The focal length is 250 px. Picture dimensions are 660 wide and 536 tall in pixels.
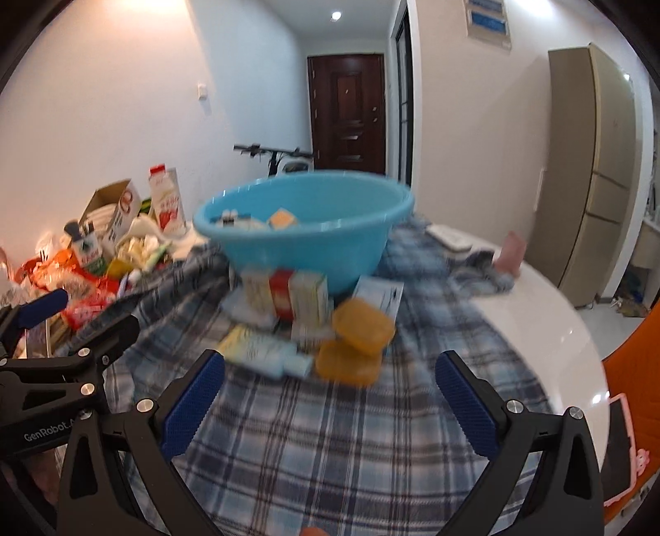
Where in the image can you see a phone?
(619, 445)

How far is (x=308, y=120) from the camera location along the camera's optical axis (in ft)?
11.013

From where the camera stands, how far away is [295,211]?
467 millimetres

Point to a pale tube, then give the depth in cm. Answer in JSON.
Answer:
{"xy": [264, 351], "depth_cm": 23.8}

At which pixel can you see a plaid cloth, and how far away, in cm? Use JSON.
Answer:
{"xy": [322, 445], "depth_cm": 17.4}

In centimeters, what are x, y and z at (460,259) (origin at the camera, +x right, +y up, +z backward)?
(21.8, 3.0, -38.3)

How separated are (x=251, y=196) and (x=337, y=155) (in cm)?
382.5

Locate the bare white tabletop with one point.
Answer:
(549, 330)

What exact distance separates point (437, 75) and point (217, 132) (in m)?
1.394

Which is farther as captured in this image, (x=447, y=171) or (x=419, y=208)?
(x=419, y=208)

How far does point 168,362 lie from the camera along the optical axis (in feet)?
0.792

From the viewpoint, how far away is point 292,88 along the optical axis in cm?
247.9

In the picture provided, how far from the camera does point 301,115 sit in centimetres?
298.1

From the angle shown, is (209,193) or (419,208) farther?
(419,208)

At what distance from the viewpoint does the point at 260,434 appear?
0.594 feet

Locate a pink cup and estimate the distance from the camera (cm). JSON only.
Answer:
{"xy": [512, 248], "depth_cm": 33.9}

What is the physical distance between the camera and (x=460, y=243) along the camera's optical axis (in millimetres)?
429

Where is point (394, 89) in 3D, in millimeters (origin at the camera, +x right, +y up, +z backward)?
(838, 2433, -2530)

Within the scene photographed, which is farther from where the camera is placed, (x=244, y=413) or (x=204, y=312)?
(x=204, y=312)

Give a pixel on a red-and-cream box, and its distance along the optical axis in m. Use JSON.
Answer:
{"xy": [289, 295], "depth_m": 0.249}

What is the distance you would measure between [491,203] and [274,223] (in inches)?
63.29

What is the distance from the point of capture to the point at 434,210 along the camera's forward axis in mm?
1520

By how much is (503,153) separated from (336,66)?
10.425ft
